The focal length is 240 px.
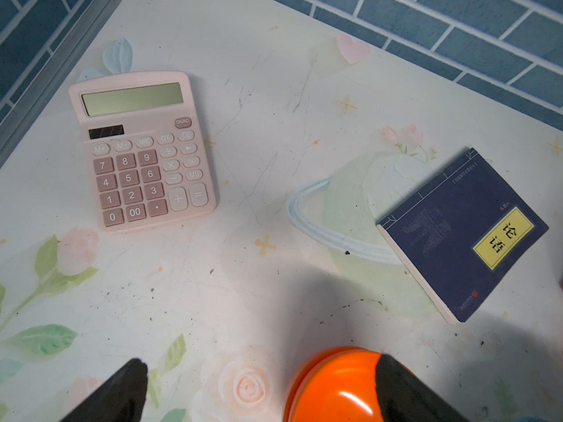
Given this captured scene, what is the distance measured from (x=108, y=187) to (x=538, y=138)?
0.584 metres

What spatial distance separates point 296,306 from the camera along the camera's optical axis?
247 millimetres

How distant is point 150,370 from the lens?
0.203 metres

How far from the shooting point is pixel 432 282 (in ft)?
0.898

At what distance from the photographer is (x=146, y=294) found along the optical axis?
0.718 feet

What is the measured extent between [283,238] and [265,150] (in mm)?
103

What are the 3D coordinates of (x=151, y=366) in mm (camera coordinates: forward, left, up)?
(204, 121, -135)

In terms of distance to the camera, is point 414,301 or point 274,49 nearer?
point 414,301

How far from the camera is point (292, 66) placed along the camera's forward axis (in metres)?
0.334

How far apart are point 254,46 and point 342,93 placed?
135mm

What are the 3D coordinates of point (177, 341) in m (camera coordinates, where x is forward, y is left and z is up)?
(0.214, 0.100, -0.118)

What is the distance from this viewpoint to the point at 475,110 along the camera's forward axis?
38.3 cm

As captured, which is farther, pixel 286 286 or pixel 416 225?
pixel 416 225

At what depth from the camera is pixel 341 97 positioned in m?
0.338

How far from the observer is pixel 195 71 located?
298mm

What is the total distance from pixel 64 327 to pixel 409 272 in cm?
36.1

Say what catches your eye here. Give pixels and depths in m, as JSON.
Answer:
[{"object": "pink calculator", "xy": [141, 149], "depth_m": 0.235}, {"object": "dark blue book", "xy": [462, 234], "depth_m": 0.302}, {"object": "orange bowls", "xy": [331, 387], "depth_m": 0.203}]

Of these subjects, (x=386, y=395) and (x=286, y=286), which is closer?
(x=386, y=395)
